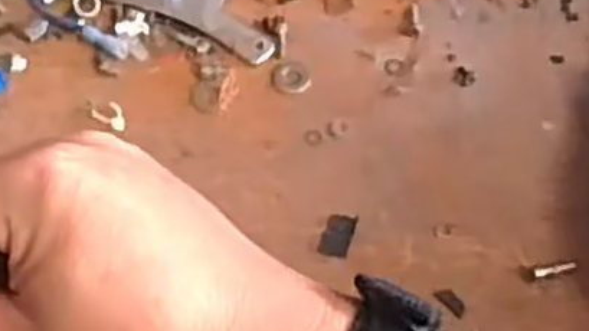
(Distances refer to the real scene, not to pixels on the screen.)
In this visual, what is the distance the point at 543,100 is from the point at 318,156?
0.10 m

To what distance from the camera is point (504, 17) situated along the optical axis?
459 mm

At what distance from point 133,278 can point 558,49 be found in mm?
281

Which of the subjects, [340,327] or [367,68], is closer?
[340,327]

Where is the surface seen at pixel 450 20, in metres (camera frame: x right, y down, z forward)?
(0.073, -0.068, 0.459)

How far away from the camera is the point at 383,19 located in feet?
1.50

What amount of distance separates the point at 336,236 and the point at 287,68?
85mm

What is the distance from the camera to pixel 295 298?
0.25 m

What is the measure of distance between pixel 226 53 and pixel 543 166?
0.486 feet

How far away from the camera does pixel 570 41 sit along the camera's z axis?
453 millimetres

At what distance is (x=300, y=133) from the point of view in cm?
43.0

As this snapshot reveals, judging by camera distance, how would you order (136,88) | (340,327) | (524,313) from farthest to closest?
(136,88), (524,313), (340,327)

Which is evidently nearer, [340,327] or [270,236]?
[340,327]

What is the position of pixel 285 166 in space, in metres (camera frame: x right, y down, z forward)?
(-0.004, 0.000, 0.422)

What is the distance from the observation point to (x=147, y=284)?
23.4 centimetres

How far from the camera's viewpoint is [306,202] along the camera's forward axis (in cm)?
41.3

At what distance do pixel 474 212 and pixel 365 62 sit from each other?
0.280 feet

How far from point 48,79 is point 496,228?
0.21 metres

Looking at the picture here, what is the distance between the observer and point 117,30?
17.70 inches

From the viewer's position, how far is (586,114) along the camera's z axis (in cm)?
43.5

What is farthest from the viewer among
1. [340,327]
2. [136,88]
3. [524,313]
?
[136,88]

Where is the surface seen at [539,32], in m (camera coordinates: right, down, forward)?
(0.114, -0.062, 0.456)

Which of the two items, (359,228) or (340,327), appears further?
(359,228)
